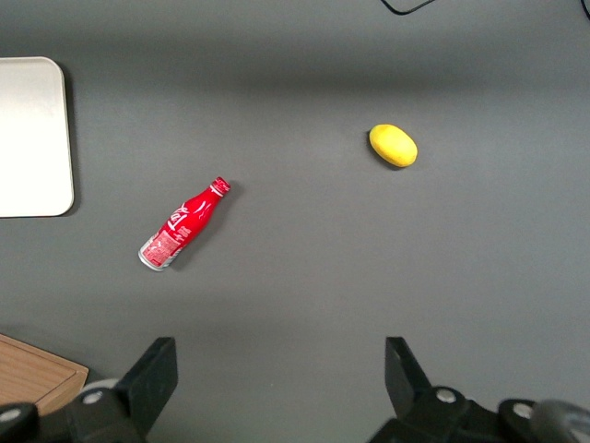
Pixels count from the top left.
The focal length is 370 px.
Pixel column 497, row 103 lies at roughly 22.7 inches from the camera.
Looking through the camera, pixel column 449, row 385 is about 26.1 inches away.
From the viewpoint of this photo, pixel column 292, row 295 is 23.9 inches away.
